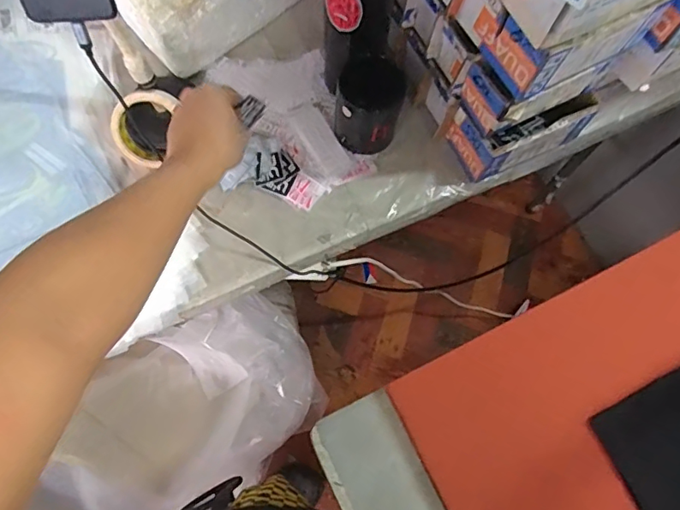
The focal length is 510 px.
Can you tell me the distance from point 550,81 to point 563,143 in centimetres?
18.8

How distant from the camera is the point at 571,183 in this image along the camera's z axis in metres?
1.219

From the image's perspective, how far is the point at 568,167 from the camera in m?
1.213

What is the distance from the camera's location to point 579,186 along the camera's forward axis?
120.3 centimetres

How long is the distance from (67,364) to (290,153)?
1.444 ft

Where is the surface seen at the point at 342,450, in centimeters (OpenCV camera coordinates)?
(0.3, 17.2, 45.1)

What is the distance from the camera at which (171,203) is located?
16.94 inches

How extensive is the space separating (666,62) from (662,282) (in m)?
0.267

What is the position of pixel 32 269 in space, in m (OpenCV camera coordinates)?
(-0.196, 0.010, 0.327)

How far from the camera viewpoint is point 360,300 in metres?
1.383

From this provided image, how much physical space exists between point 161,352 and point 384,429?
0.679 m

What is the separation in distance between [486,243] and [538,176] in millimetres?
303

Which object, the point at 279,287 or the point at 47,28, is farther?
the point at 279,287

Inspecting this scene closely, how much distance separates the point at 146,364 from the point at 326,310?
20.29 inches

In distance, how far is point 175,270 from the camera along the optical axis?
2.006 feet

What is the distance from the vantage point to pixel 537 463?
0.440 meters

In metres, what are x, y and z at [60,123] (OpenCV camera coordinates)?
(-0.366, -0.172, 0.669)

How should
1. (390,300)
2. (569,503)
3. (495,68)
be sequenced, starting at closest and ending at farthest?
(569,503) → (495,68) → (390,300)

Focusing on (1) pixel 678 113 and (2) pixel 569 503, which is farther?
(1) pixel 678 113

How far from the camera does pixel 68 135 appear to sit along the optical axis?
664 mm

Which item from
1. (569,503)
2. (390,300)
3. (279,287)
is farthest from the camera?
(390,300)

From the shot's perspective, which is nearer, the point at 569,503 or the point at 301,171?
the point at 569,503

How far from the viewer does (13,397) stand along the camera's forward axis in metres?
0.246
